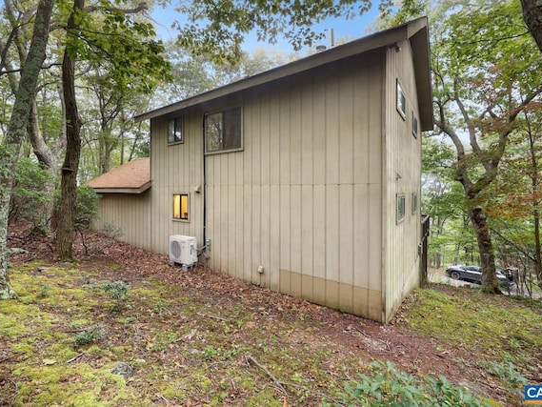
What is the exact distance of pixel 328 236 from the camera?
16.4 ft

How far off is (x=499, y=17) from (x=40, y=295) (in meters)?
12.1

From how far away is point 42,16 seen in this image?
3.62 metres

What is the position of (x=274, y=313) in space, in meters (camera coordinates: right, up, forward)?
(0.06, -1.99, 4.66)

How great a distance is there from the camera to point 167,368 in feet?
8.49

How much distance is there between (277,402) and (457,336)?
4.04m

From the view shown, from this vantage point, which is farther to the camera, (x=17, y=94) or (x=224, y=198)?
(x=224, y=198)

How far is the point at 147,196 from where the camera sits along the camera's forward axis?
8.82 meters

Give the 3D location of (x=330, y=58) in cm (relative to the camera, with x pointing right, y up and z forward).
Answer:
(101, 250, 445)

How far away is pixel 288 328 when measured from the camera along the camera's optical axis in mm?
4068

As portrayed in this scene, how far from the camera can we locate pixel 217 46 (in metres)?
6.53

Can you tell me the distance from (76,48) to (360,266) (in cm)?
709

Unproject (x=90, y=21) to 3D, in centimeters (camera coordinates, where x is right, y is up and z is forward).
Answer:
(-376, 379, 523)

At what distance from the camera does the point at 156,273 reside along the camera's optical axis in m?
6.40

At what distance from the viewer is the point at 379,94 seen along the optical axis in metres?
4.42

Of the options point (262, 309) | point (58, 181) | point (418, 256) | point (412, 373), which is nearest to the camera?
point (412, 373)

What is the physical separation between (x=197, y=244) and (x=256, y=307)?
10.2 ft

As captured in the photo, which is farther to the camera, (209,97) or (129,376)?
(209,97)

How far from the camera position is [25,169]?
17.7 feet

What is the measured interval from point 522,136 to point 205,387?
1026 centimetres

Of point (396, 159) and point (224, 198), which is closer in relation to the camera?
point (396, 159)

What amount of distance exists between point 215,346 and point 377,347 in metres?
2.38

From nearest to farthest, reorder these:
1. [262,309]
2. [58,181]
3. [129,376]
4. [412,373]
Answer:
[129,376] < [412,373] < [262,309] < [58,181]
